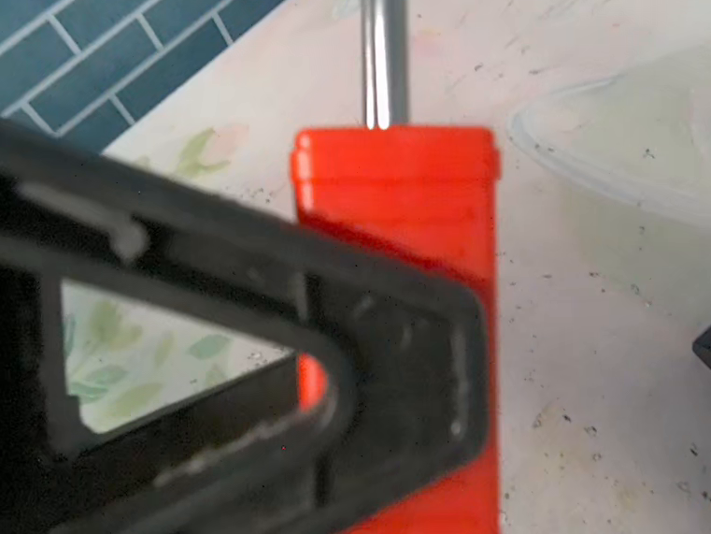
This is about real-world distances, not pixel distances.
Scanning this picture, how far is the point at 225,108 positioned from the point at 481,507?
499 millimetres

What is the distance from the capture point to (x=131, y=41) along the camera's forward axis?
59.7 centimetres

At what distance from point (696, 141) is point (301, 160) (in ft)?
1.095

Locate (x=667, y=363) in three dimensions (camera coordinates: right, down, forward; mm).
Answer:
(137, 39, 271)

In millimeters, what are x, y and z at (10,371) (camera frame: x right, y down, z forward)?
(-53, 15, 100)

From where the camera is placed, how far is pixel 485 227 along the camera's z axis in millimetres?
61

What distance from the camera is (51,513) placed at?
102mm

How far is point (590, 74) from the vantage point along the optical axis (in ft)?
1.277

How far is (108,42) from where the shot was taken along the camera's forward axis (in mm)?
585

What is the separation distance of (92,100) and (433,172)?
612 millimetres

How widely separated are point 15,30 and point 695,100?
0.521 meters

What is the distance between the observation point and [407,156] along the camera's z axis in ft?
0.198

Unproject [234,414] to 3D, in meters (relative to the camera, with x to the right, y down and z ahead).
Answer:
(-0.019, 0.022, 0.100)

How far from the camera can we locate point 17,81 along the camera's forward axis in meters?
0.556

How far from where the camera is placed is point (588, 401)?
0.275 meters

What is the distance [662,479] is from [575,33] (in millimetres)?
284

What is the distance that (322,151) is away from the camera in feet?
0.197
